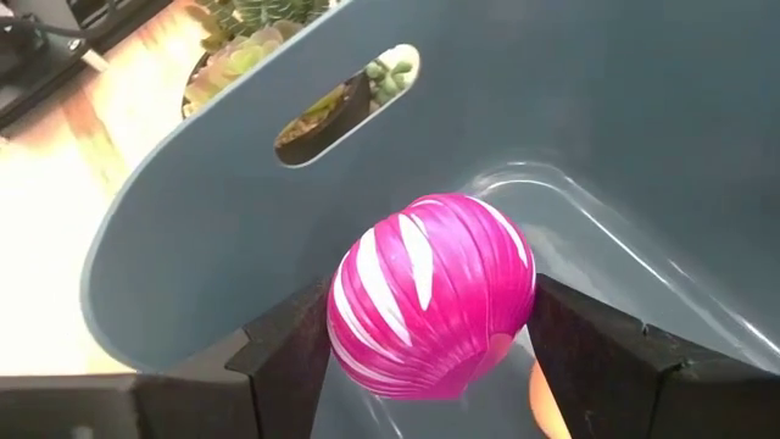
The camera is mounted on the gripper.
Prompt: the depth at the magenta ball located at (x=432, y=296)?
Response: 3.1 inches.

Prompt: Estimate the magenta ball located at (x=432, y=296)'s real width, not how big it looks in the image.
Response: 2.0 inches.

